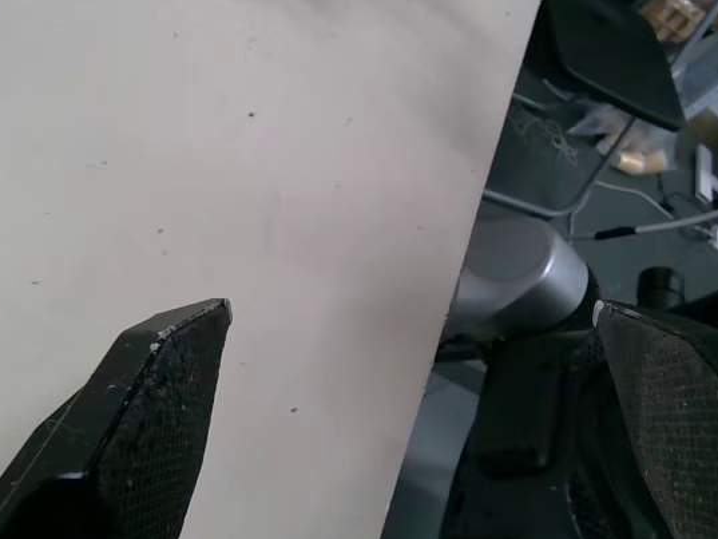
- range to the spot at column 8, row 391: 0.10 metres
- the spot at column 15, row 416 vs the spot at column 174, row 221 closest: the spot at column 15, row 416
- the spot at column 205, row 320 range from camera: 0.09 metres
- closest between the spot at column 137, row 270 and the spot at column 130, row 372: the spot at column 130, row 372
